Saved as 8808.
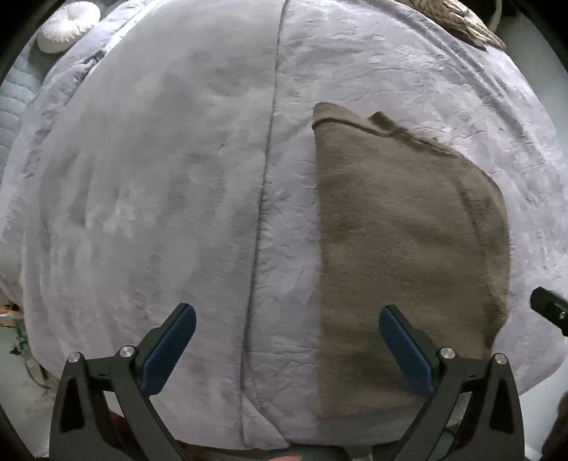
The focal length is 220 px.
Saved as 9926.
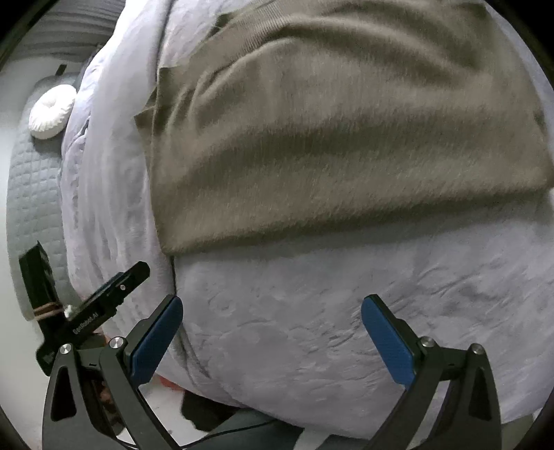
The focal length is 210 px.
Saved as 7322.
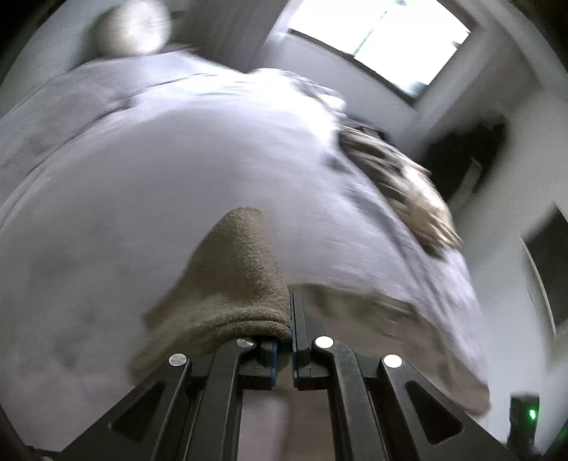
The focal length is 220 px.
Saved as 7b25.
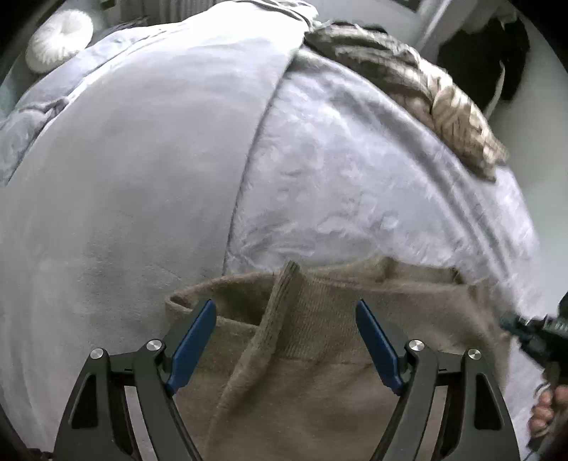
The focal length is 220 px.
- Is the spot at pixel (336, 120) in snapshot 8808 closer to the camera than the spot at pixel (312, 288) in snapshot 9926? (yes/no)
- No.
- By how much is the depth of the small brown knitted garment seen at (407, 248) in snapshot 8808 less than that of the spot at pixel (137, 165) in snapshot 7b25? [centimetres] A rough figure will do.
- 4 centimeters.
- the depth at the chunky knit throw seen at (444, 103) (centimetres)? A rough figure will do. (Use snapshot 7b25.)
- 30 centimeters.
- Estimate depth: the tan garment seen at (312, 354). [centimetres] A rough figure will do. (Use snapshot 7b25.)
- 17 centimeters.
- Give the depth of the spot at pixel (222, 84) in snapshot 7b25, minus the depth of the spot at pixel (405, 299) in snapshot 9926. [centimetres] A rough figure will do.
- 17 centimeters.
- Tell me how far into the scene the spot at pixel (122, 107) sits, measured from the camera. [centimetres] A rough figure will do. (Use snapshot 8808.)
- 23 centimeters.
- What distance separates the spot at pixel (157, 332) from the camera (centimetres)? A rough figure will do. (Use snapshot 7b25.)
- 16 centimeters.
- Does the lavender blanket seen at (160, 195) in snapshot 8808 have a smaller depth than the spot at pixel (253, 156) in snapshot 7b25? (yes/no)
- Yes.
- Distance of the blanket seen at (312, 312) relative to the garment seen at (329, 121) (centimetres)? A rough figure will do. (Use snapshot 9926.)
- 14 centimeters.
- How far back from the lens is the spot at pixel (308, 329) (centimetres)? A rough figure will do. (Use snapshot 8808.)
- 20 centimeters.
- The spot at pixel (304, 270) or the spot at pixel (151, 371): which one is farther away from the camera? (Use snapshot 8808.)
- The spot at pixel (304, 270).
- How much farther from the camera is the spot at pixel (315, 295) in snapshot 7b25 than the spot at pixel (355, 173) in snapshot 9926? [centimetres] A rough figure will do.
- 5 centimeters.
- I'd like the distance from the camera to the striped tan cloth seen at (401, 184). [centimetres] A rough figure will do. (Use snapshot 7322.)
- 60 centimeters.
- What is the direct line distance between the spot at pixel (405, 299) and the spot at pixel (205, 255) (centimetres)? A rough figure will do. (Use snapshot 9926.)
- 18 centimeters.
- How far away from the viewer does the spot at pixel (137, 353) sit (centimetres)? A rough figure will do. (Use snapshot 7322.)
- 16 centimeters.
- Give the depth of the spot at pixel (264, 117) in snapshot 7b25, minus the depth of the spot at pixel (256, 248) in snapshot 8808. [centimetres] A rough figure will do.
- 7 centimeters.
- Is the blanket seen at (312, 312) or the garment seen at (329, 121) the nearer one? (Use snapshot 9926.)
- The garment.
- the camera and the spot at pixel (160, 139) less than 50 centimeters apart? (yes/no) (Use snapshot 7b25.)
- Yes.
